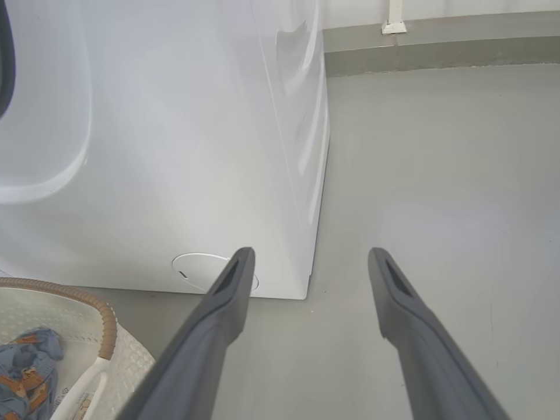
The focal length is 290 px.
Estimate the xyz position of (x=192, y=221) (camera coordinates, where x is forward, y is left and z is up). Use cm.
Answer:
(25.7, 7.6, -1.0)

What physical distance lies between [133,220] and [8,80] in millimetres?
135

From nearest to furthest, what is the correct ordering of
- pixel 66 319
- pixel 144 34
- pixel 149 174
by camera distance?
1. pixel 144 34
2. pixel 149 174
3. pixel 66 319

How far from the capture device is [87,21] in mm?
144

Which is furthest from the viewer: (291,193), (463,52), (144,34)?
(463,52)

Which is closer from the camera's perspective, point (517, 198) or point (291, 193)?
point (291, 193)

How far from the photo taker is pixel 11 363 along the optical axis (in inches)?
13.47

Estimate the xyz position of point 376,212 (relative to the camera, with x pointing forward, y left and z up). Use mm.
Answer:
(446, -153, -3)

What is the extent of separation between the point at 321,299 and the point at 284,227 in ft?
0.528

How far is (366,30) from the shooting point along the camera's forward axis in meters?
0.785

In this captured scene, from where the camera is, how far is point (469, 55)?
67.7 cm

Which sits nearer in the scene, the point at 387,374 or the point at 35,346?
the point at 387,374

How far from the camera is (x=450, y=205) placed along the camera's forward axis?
427mm

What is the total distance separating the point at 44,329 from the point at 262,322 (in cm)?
28.5

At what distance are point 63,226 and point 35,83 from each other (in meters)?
0.159

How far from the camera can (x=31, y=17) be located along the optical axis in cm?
16.6

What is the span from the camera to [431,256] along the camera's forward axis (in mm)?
369

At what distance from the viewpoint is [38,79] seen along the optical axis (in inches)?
7.80

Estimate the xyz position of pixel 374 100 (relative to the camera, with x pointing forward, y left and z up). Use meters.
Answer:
(0.676, -0.229, 0.265)

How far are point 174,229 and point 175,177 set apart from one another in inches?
2.80

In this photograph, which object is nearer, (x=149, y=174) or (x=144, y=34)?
(x=144, y=34)

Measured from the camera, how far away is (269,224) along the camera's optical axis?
0.781ft

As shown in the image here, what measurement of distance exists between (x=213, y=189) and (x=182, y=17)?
4.42 inches
